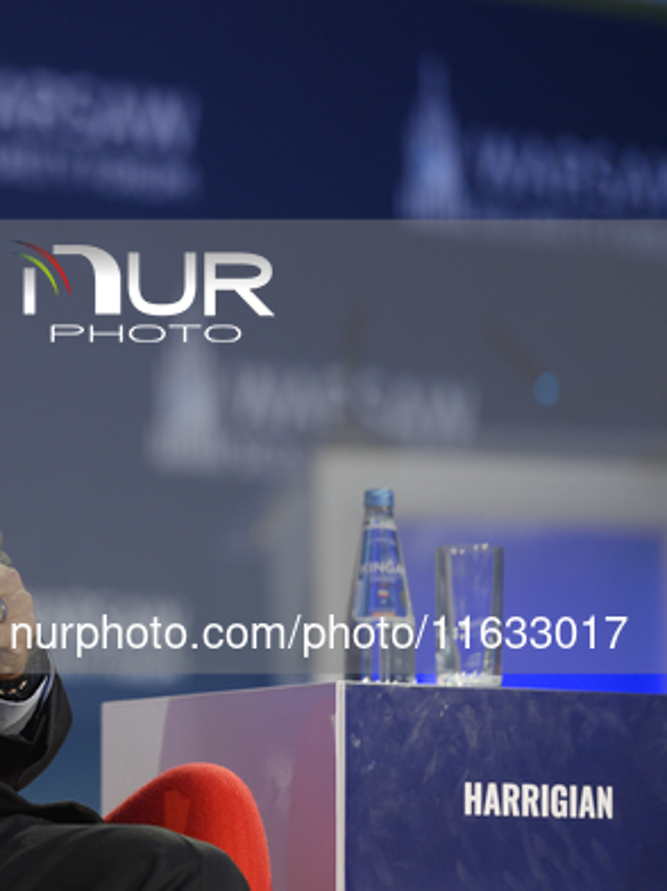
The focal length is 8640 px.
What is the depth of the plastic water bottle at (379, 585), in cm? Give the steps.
Opposite edges: (380, 488), (379, 681)
True size ~ 20.3 cm
Size in the image = sqrt((380 - 379)**2 + (681 - 488)**2) = 193 px
Depth = focal length * true size / size in the image = 8640 * 20.3 / 193 = 908.8 cm
